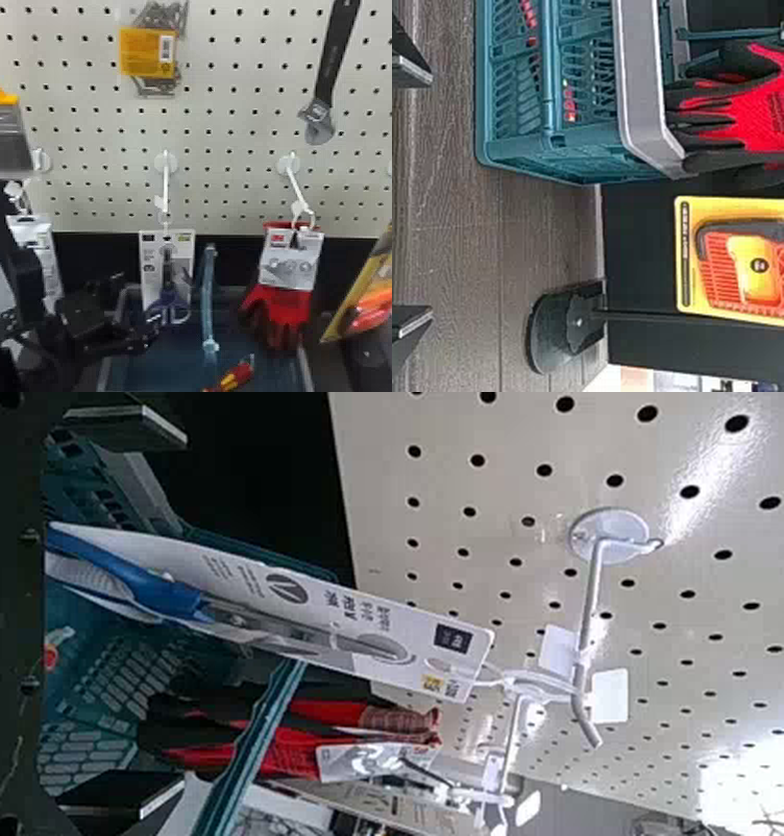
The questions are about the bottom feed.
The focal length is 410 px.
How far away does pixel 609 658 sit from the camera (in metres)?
0.271

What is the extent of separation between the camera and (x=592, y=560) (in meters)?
0.186

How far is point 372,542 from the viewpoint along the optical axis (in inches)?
9.66

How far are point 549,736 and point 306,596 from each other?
1.078 ft

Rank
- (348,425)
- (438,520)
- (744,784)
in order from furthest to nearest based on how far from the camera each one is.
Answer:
(744,784) > (438,520) > (348,425)

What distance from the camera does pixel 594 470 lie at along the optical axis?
171 mm

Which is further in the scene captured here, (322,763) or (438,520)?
(322,763)

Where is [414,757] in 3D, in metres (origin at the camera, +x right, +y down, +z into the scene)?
(0.016, 0.104, 0.301)

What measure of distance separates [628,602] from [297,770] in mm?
257

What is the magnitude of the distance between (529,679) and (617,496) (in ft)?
0.300

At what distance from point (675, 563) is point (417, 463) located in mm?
133

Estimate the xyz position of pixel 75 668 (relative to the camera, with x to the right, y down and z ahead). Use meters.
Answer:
(-0.291, 0.051, 0.374)

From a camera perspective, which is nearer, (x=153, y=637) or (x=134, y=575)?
(x=134, y=575)

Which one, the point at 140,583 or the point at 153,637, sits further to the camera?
the point at 153,637

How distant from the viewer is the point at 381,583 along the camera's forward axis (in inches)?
10.78

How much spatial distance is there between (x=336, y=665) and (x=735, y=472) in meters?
0.181

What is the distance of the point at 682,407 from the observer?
0.473ft

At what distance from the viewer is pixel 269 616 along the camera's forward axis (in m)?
0.174

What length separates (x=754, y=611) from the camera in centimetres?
20.7

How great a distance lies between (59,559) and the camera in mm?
181

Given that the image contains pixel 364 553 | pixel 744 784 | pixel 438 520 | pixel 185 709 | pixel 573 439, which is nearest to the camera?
pixel 573 439

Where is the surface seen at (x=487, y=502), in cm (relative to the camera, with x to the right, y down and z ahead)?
(4.6, -5.4, 19.8)

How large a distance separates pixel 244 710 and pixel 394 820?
7.83 inches
